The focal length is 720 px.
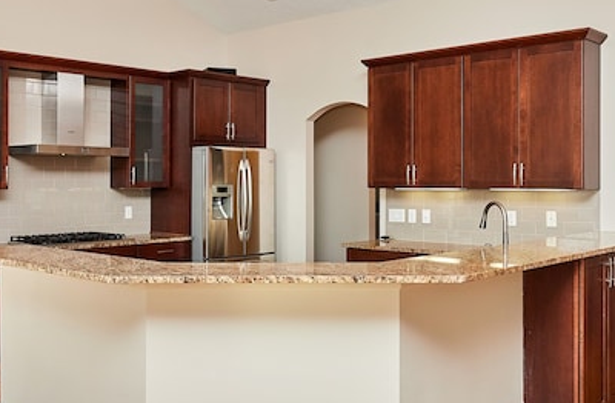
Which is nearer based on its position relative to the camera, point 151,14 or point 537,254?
point 537,254

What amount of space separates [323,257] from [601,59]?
13.2 feet

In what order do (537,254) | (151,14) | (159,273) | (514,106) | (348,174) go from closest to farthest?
(159,273)
(537,254)
(514,106)
(151,14)
(348,174)

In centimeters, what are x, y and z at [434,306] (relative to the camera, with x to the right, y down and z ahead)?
(54, 45, 313)

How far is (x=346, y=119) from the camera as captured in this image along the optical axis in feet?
26.5

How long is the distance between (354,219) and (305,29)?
2.34 meters

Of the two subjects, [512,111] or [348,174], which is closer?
[512,111]

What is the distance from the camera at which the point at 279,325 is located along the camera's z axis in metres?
2.92

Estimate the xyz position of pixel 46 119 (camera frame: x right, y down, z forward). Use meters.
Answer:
(-2.11, -0.67, 5.71)

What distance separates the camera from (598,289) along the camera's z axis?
3.95 m

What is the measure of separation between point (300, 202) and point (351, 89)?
3.87ft

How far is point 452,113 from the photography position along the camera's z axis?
17.4 ft

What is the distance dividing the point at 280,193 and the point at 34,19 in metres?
2.72

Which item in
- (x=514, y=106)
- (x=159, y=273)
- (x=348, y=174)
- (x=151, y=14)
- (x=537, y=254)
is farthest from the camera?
(x=348, y=174)

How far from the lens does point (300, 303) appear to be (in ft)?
9.58

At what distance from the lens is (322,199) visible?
330 inches

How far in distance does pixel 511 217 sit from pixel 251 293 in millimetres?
3057

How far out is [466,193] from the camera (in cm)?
566

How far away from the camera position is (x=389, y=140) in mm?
5642

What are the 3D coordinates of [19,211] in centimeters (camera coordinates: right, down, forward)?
(-233, 8, 569)

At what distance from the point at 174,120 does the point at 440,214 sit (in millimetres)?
2477

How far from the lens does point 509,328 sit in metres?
3.77

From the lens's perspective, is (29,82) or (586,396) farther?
(29,82)
